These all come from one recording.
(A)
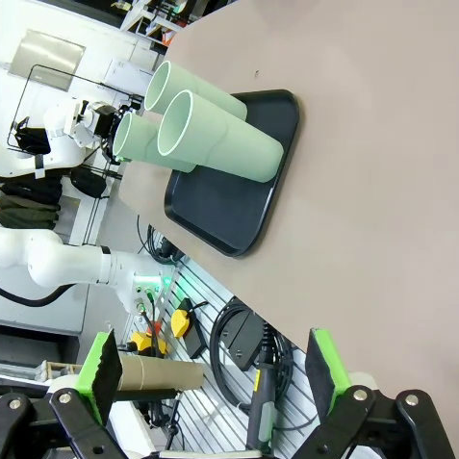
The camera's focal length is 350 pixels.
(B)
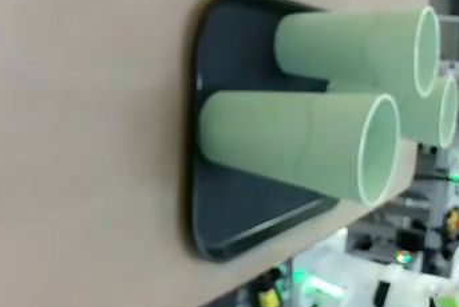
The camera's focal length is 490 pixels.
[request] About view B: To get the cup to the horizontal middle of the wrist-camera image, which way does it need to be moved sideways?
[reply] left
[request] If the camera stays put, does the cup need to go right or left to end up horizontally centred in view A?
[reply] right
